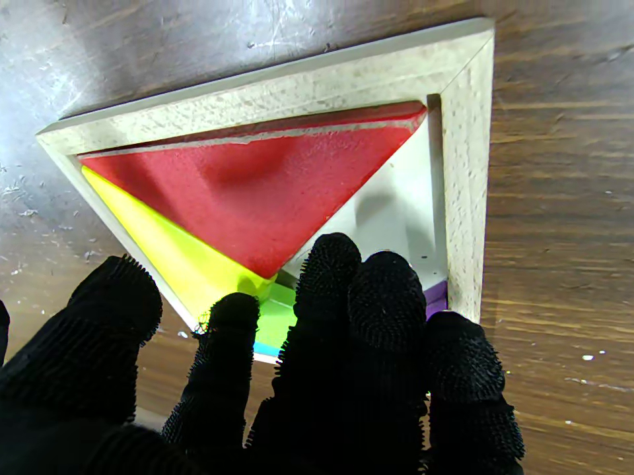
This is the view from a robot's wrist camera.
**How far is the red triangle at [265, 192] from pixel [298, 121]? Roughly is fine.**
~3 centimeters.

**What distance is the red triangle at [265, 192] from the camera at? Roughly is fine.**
~12 centimeters.

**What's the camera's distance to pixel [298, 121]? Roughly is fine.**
~10 centimeters.

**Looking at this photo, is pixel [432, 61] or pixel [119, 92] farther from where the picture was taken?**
Pixel [119, 92].

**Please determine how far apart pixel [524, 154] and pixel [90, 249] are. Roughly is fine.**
~22 centimeters.

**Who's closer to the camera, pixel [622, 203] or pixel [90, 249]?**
Pixel [622, 203].

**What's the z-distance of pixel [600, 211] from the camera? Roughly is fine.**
~10 centimeters.

